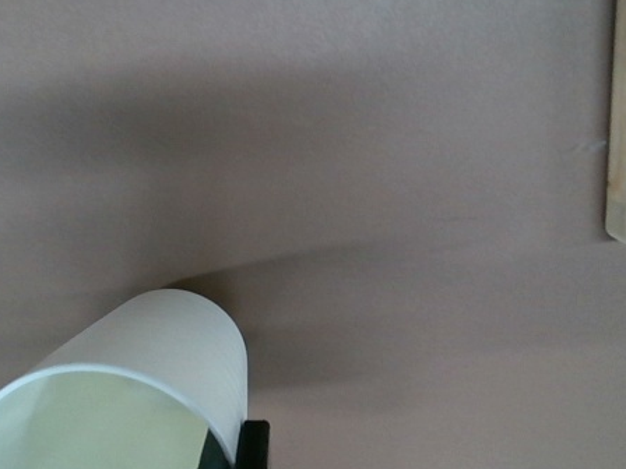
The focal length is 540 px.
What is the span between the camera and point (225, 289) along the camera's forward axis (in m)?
0.197

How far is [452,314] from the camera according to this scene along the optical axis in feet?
0.672

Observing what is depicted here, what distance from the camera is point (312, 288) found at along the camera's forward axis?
0.198m

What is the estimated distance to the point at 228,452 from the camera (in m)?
0.132

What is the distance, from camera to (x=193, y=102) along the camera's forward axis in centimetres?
17.5

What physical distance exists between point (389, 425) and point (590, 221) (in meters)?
0.108

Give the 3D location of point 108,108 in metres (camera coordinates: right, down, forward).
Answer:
(-0.067, -0.041, 0.173)

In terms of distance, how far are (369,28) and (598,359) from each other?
152 mm

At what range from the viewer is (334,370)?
0.210m

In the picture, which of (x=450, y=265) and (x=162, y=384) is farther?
(x=450, y=265)

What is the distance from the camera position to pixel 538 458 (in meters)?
0.229

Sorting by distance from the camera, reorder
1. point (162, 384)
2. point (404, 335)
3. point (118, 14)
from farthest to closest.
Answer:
1. point (404, 335)
2. point (118, 14)
3. point (162, 384)

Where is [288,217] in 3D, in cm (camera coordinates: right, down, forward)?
(-0.9, -0.6, 18.9)

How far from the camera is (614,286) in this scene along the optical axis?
20.5cm

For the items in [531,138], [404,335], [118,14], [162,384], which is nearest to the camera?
[162,384]

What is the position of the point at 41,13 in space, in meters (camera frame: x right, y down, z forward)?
(-0.084, -0.069, 0.163)

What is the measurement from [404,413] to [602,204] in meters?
0.107

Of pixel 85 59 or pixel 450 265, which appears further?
pixel 450 265

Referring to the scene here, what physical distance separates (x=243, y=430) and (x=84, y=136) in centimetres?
10.8

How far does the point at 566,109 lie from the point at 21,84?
6.98 inches

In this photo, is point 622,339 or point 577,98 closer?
point 577,98

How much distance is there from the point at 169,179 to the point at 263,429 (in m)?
0.088

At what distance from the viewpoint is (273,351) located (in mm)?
206
